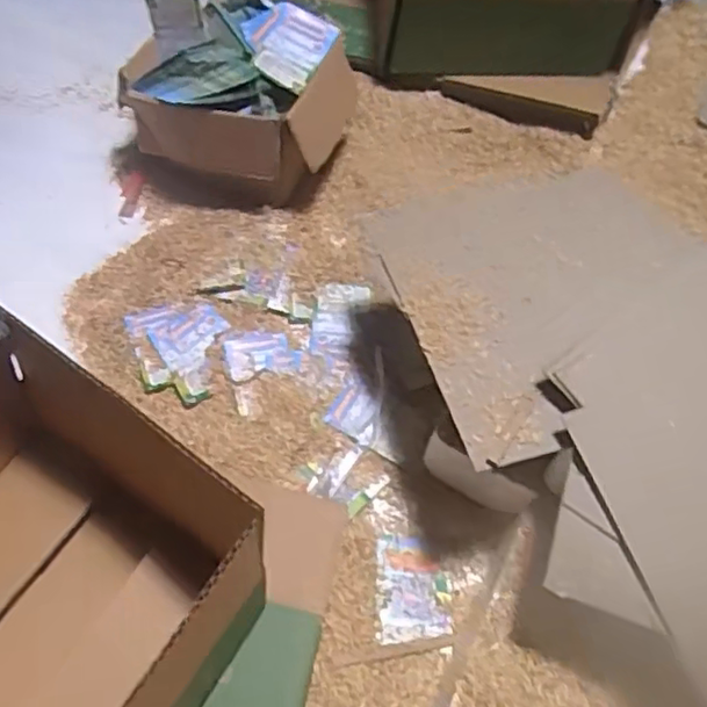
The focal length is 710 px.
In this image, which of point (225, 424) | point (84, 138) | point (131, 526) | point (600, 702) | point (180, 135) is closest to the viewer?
point (600, 702)

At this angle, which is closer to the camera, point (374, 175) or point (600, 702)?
point (600, 702)

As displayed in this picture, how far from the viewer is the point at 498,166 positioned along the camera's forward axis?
84.9 cm

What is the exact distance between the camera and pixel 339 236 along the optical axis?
0.760 m

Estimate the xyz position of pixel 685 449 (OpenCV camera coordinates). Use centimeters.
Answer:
(20.8, 6.0, 48.8)

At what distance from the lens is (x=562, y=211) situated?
2.085ft

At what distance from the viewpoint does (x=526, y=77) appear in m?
0.833

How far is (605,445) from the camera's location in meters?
0.497

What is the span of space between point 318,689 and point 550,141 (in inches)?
24.84

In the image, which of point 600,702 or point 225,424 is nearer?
point 600,702

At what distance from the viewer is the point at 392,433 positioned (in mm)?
649

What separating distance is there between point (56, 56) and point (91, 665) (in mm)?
731

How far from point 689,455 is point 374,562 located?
245 mm

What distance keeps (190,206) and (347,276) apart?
0.190 m

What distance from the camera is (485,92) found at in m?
0.837

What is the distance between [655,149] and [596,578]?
49.6 centimetres

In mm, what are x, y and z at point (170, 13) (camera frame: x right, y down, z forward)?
(-189, -349, 690)

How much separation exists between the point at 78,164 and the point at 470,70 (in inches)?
18.30

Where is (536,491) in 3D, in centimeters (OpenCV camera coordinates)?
(13.5, 10.3, 56.9)

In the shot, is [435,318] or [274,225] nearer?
[435,318]

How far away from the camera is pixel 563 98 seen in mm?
830

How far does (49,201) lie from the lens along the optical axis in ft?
2.435

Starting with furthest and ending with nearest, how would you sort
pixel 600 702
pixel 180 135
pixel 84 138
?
pixel 84 138 > pixel 180 135 > pixel 600 702
